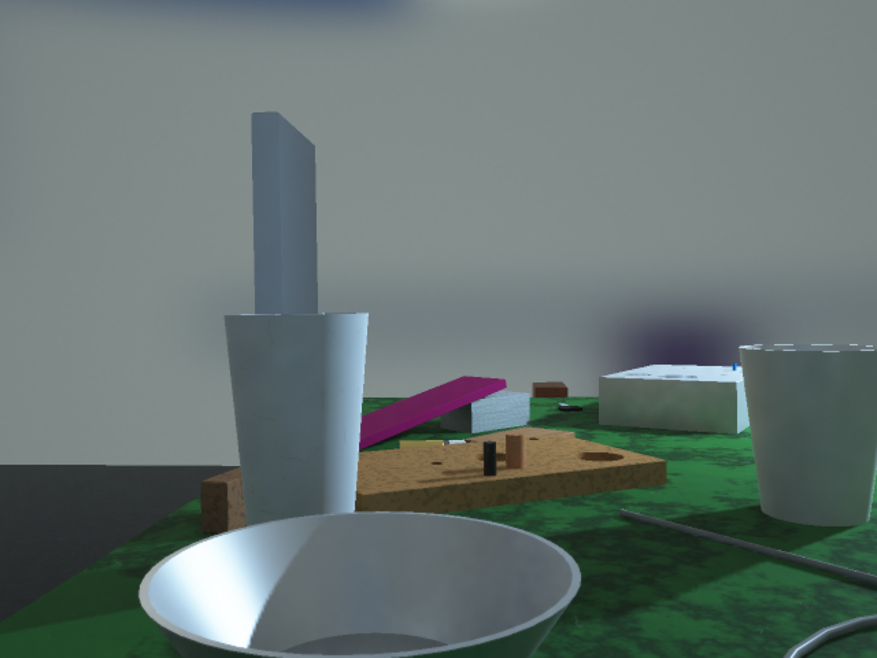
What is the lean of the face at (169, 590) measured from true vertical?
33°.
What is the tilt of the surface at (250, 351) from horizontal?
85°.
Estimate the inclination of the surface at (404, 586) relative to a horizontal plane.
56°.
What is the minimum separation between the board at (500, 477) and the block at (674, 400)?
6.4 inches.
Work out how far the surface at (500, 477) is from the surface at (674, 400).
12.9 inches.
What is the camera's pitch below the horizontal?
2°.
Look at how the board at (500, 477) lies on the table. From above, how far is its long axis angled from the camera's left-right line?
25°.
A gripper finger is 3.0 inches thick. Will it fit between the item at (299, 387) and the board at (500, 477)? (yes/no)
No.
